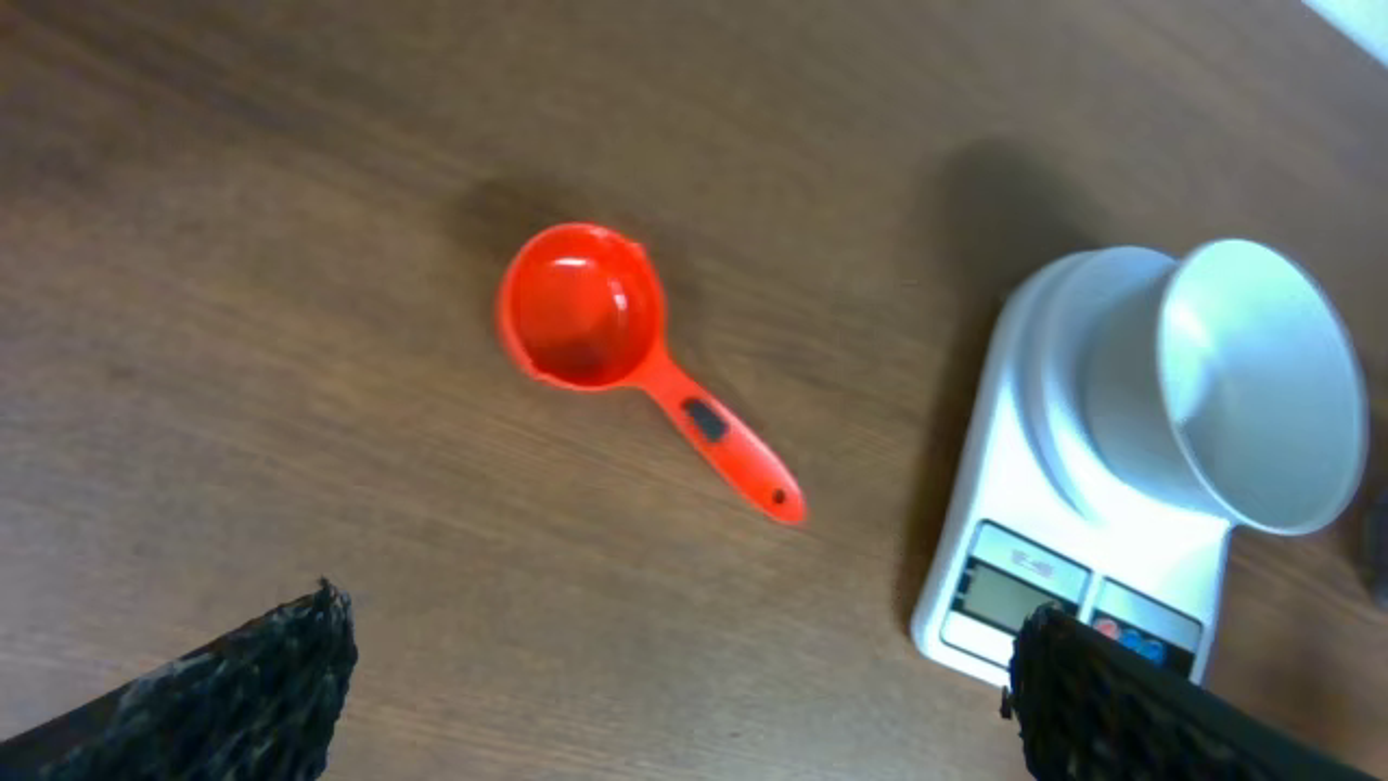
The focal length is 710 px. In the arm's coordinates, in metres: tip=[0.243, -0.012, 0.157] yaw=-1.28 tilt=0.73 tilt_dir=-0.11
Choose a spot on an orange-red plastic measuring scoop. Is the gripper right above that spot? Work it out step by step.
Orange-red plastic measuring scoop: pixel (580, 306)
Spot straight below the gripper: (530, 577)
Gap right in the image ≈ 0.011 m
Gap up in the image ≈ 0.099 m
Image right, in the arm's axes = (cos(yaw), sin(yaw)) = (cos(-1.28), sin(-1.28)) = (0.287, -0.958)
Image up, in the arm's axes = (-sin(yaw), cos(yaw)) = (0.958, 0.287)
Move = gap right × image right + gap up × image up = 0.011 × (0.287, -0.958) + 0.099 × (0.958, 0.287) = (0.098, 0.018) m
Goal = tip + move = (0.243, -0.012) + (0.098, 0.018) = (0.341, 0.006) m
Distance to move = √(0.098² + 0.018²) = 0.100 m
Lined up (within 0.02 m)? 0.100 ≥ 0.02, so no
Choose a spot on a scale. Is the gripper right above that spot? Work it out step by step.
Scale: pixel (1057, 534)
Spot straight below the gripper: (530, 577)
Gap right in the image ≈ 0.224 m
Gap up in the image ≈ 0.019 m
Image right, in the arm's axes = (cos(yaw), sin(yaw)) = (cos(-1.28), sin(-1.28)) = (0.287, -0.958)
Image up, in the arm's axes = (-sin(yaw), cos(yaw)) = (0.958, 0.287)
Move = gap right × image right + gap up × image up = 0.224 × (0.287, -0.958) + 0.019 × (0.958, 0.287) = (0.082, -0.209) m
Goal = tip + move = (0.243, -0.012) + (0.082, -0.209) = (0.325, -0.221) m
Distance to move = √(0.082² + (-0.209)²) = 0.225 m
Lined up (within 0.02 m)? 0.225 ≥ 0.02, so no
